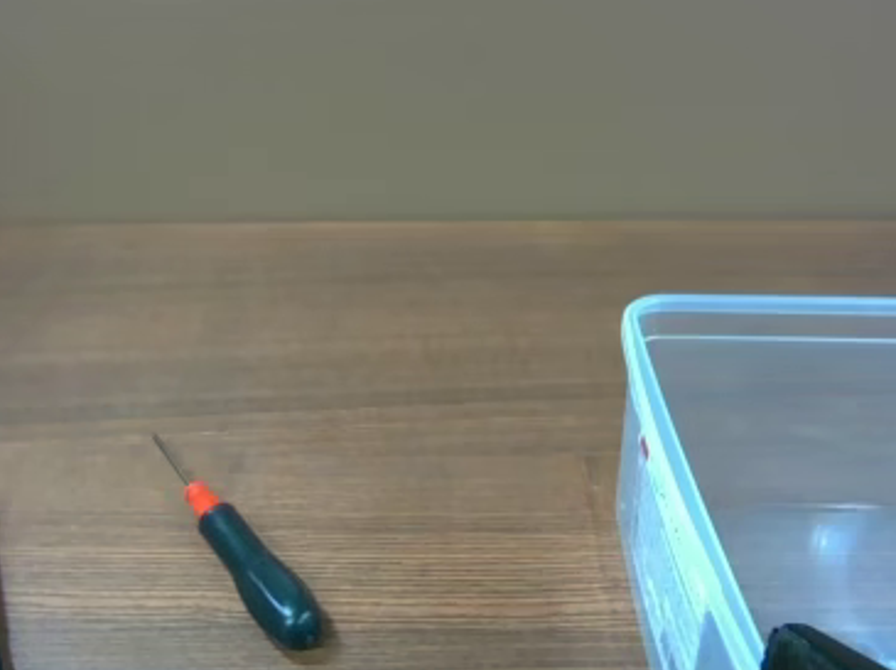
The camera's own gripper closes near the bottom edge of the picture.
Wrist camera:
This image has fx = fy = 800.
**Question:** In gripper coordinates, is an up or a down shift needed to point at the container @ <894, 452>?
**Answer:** down

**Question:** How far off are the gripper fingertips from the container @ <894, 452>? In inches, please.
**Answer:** 12.4 in

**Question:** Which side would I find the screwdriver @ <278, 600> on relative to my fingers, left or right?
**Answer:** left

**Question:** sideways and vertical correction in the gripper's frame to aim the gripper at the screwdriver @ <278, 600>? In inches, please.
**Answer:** left 1.5 in, down 5.1 in

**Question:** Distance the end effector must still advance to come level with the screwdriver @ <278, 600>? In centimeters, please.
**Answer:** 15.6 cm

